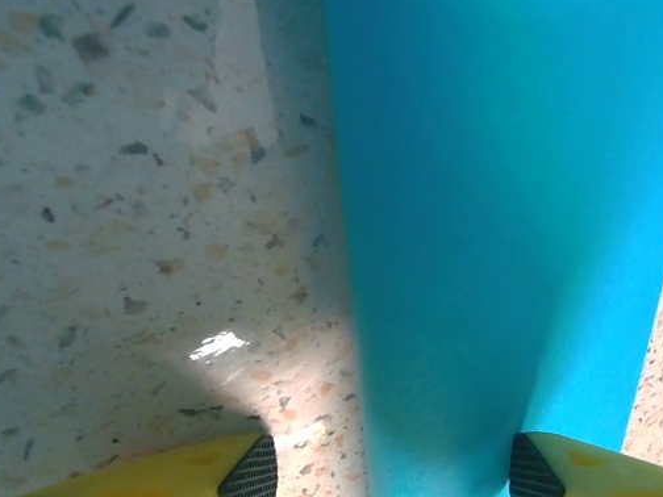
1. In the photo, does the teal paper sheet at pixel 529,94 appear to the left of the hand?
no
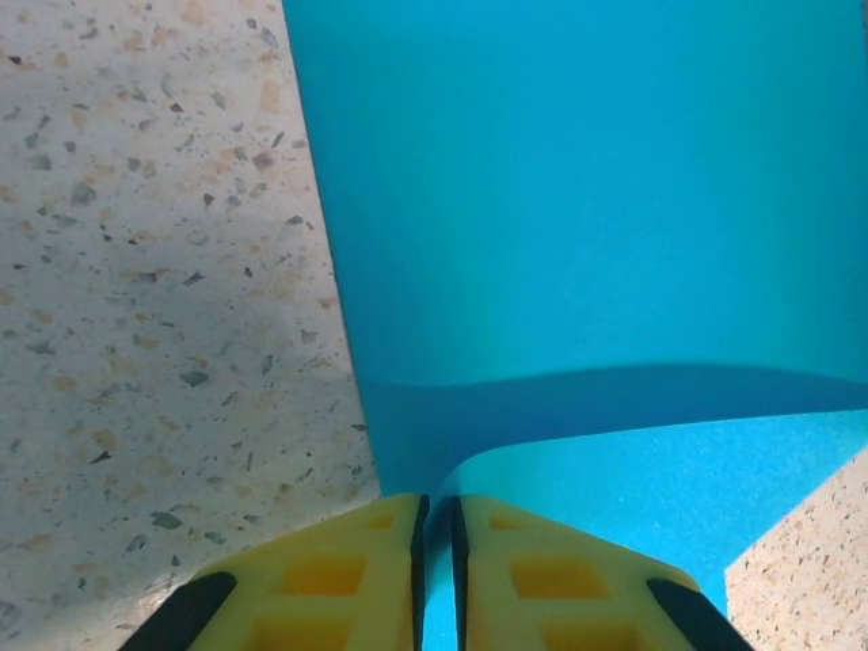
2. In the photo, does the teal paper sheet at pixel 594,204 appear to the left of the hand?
no
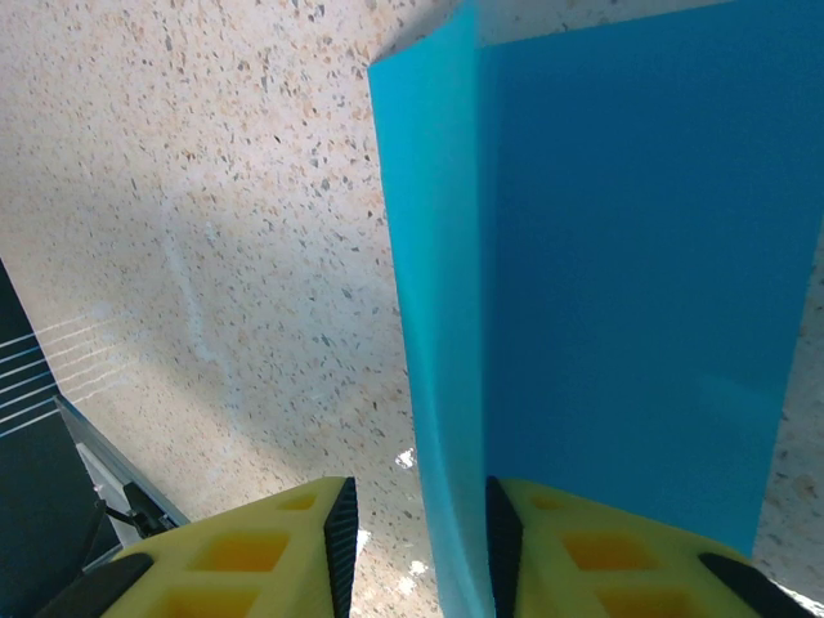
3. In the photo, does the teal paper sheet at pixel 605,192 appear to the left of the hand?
no
